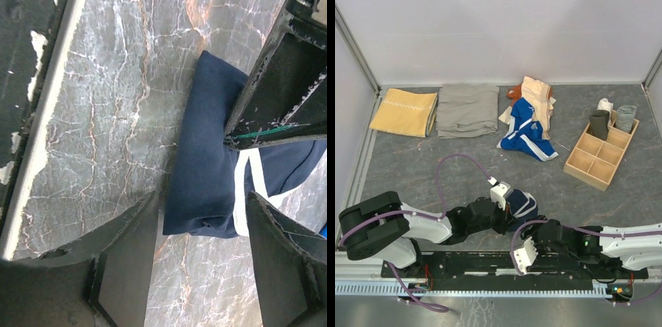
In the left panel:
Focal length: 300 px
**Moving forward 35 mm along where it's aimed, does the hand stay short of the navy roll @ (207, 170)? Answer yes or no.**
No.

